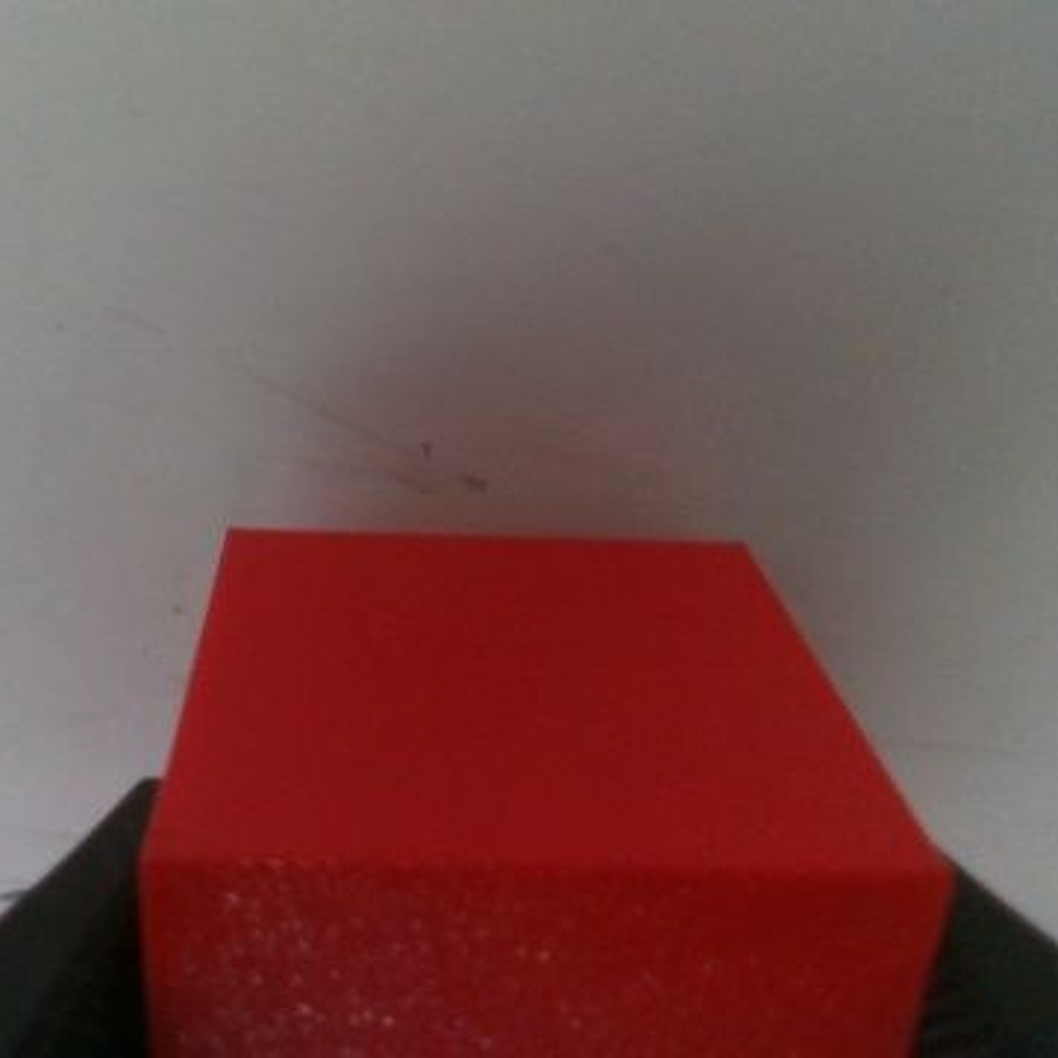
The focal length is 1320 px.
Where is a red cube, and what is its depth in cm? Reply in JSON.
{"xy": [533, 836], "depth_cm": 8.0}
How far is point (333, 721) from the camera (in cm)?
9.0
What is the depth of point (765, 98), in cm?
11.2
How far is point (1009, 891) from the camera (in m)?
0.14
